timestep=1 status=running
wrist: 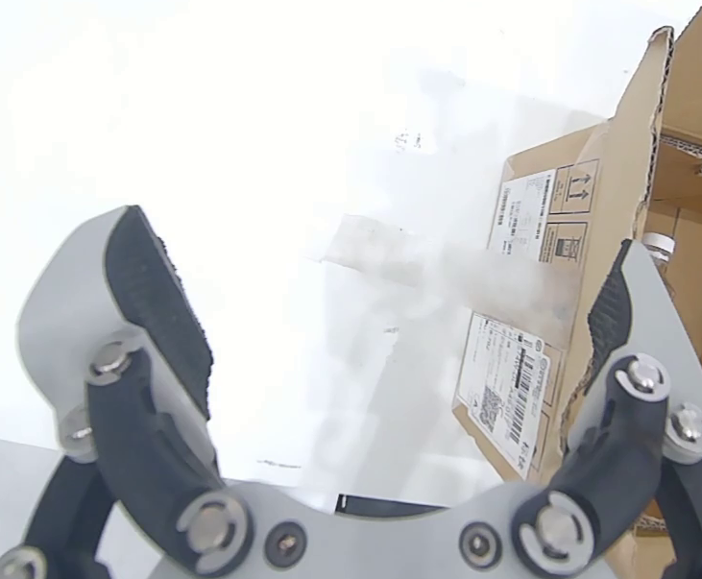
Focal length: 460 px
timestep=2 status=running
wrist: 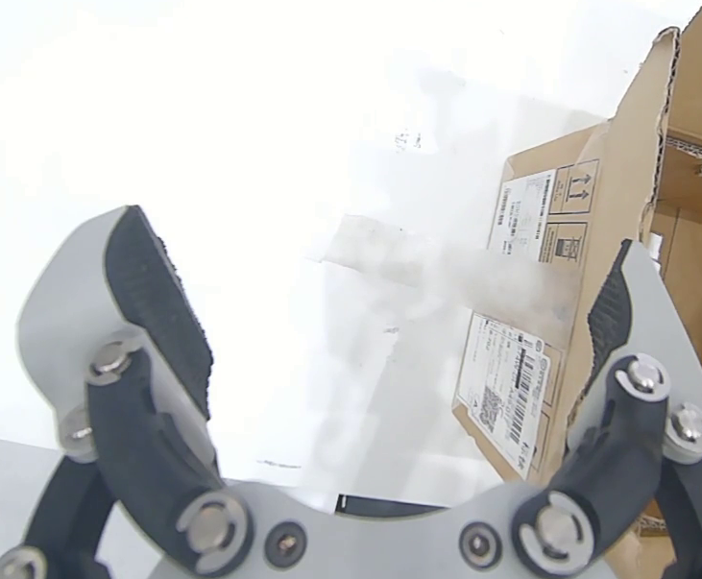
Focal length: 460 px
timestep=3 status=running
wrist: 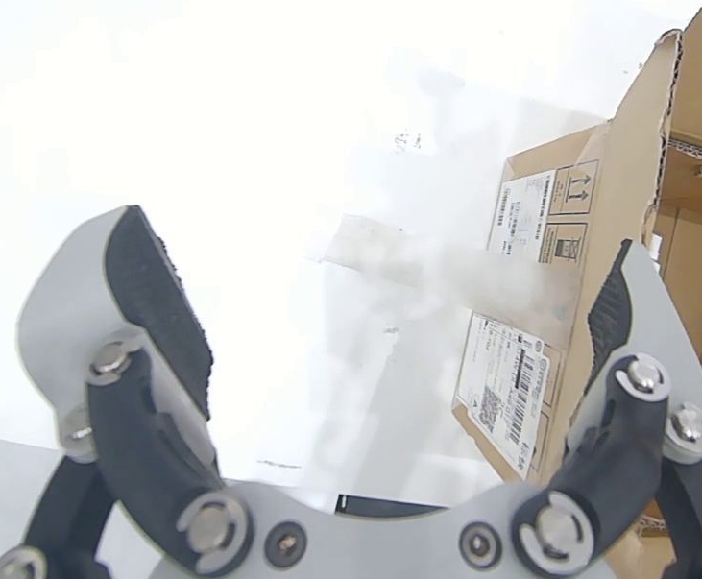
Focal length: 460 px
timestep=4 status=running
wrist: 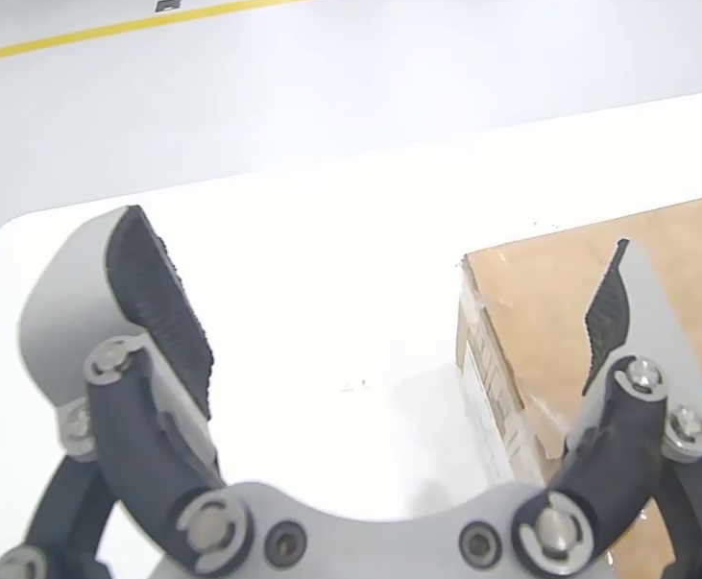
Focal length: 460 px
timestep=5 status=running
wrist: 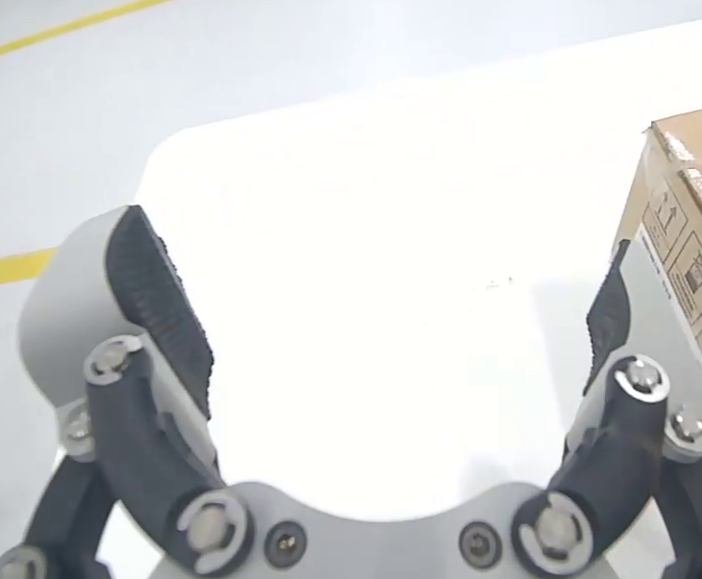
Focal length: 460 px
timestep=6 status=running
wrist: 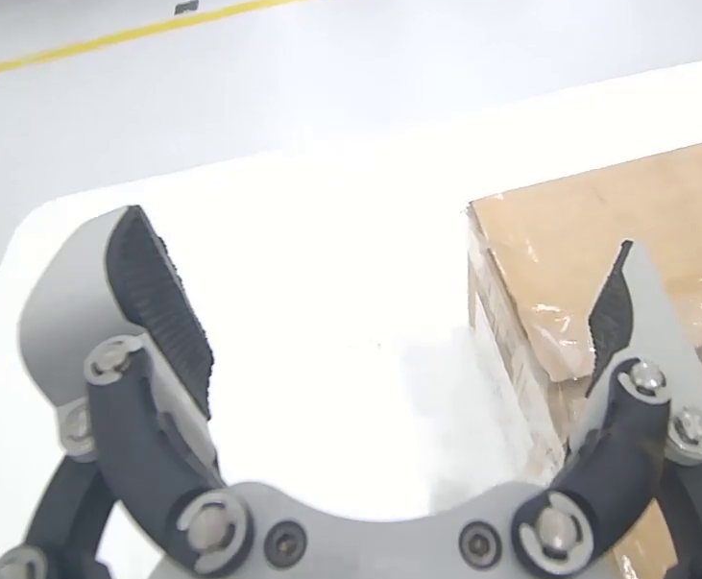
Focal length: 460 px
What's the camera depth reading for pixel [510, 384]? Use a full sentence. Pixel [510, 384] is at a depth of 0.275 metres.
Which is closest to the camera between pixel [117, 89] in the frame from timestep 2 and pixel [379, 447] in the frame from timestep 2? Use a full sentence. Of pixel [117, 89] in the frame from timestep 2 and pixel [379, 447] in the frame from timestep 2, the lower depth value goes to pixel [117, 89] in the frame from timestep 2.
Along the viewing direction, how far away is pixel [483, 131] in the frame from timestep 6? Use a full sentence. The range from the camera to pixel [483, 131] in the frame from timestep 6 is 0.508 metres.
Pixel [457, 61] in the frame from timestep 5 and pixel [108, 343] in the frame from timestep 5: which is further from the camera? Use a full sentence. Of pixel [457, 61] in the frame from timestep 5 and pixel [108, 343] in the frame from timestep 5, the one farther from the camera is pixel [457, 61] in the frame from timestep 5.
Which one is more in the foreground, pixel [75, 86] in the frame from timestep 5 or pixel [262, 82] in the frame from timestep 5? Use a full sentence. Checking pixel [75, 86] in the frame from timestep 5 against pixel [262, 82] in the frame from timestep 5, the one with less depth is pixel [262, 82] in the frame from timestep 5.
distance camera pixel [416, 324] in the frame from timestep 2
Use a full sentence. Measured from the camera, pixel [416, 324] in the frame from timestep 2 is 0.412 metres away.
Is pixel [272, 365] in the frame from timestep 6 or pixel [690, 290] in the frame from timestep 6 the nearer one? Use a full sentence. Between pixel [272, 365] in the frame from timestep 6 and pixel [690, 290] in the frame from timestep 6, the one that comes first in depth is pixel [690, 290] in the frame from timestep 6.
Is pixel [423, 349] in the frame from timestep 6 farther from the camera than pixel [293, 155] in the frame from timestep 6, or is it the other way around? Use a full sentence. When pixel [423, 349] in the frame from timestep 6 and pixel [293, 155] in the frame from timestep 6 are compared by camera distance, the farther is pixel [293, 155] in the frame from timestep 6.
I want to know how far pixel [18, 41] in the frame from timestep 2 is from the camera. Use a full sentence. Pixel [18, 41] in the frame from timestep 2 appears at a camera distance of 0.350 metres.
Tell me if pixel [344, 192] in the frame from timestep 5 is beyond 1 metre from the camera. nope
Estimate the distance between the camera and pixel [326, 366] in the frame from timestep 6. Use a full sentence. Measured from the camera, pixel [326, 366] in the frame from timestep 6 is 0.410 metres away.
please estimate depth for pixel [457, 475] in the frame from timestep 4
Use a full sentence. The scene depth at pixel [457, 475] in the frame from timestep 4 is 0.361 metres.
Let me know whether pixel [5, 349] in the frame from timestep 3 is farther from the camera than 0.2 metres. yep
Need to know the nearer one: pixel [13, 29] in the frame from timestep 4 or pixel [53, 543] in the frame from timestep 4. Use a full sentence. The nearer to the camera, of pixel [13, 29] in the frame from timestep 4 and pixel [53, 543] in the frame from timestep 4, is pixel [53, 543] in the frame from timestep 4.
